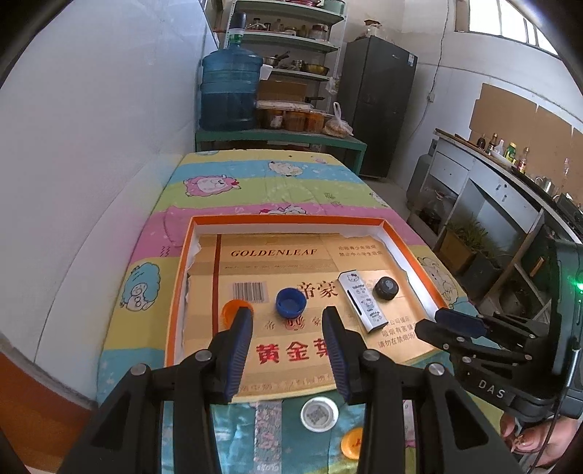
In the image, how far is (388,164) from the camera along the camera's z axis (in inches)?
81.21

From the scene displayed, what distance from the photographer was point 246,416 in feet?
0.470

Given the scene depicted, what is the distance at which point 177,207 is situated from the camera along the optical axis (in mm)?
357

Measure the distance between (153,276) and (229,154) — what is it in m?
0.489

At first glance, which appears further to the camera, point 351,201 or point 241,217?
point 351,201

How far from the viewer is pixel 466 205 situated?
105.3 cm

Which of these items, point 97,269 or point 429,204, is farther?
point 429,204

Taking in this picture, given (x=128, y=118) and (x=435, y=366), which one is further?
(x=128, y=118)

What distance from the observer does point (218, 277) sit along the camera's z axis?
0.240m

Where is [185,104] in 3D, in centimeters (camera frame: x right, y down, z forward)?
(-33.1, -48.2, 54.2)

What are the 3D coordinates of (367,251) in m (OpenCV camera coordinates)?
(0.118, -0.005, 0.322)

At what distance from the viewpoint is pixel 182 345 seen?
0.582 ft

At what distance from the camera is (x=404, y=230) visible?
0.402 m

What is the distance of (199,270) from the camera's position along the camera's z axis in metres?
0.244

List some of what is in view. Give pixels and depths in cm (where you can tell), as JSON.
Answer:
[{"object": "orange cap", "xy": [352, 443]}, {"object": "orange-rimmed box", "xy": [398, 243], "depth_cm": 31.1}, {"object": "dark fridge", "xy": [377, 102], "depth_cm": 156.7}, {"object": "white cap", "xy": [319, 414], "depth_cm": 14.5}, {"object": "blue cap", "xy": [290, 301], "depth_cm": 22.6}, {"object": "white cartoon-printed case", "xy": [362, 303], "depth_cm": 23.1}]

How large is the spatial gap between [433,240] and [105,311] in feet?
5.327

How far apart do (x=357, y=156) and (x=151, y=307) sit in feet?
3.663

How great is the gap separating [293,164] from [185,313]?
1.648 ft
